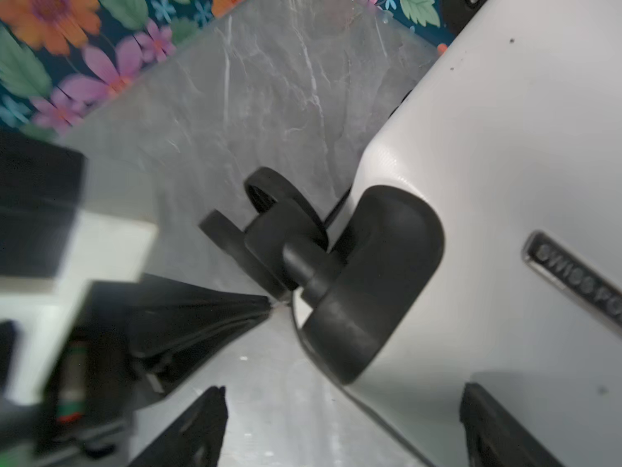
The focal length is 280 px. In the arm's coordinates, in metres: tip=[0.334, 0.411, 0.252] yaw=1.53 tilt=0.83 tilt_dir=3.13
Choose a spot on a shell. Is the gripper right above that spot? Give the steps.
Shell: at (530, 173)
Where the gripper would land: (339, 395)
Offset right in the picture: about 0.082 m
Offset up in the picture: about 0.080 m
Picture right, in the arm's axes = (cos(yaw), sin(yaw)) = (cos(1.53), sin(1.53)) = (0.041, 0.999)
Picture up, in the arm's axes = (-sin(yaw), cos(yaw)) = (-0.999, 0.041)
Move = offset right * picture right + offset up * picture up = 0.082 * (0.041, 0.999) + 0.080 * (-0.999, 0.041) = (-0.077, 0.085) m
New position = tip + move = (0.334, 0.411) + (-0.077, 0.085) = (0.257, 0.496) m
Distance to move = sqrt((-0.077)^2 + 0.085^2) = 0.115 m
Lined up (within 0.02 m)? 0.115 >= 0.02, so no
